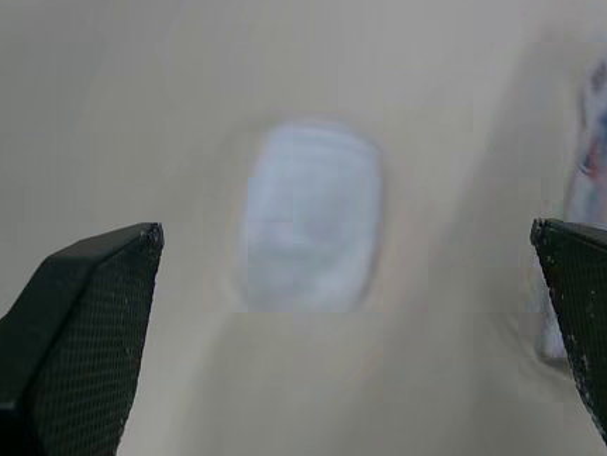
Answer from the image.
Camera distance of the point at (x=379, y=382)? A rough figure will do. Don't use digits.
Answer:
fourteen centimetres
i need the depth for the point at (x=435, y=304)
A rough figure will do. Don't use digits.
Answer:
fifteen centimetres
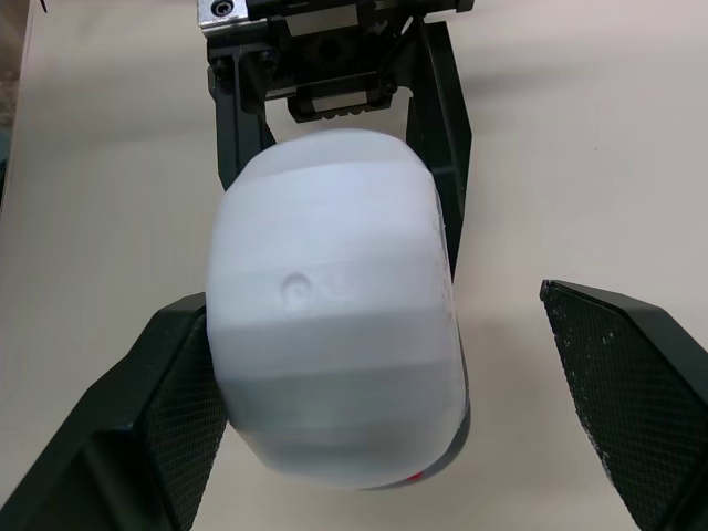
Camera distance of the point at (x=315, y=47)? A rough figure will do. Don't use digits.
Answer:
twelve centimetres
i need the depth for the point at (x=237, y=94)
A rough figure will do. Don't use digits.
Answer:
twelve centimetres
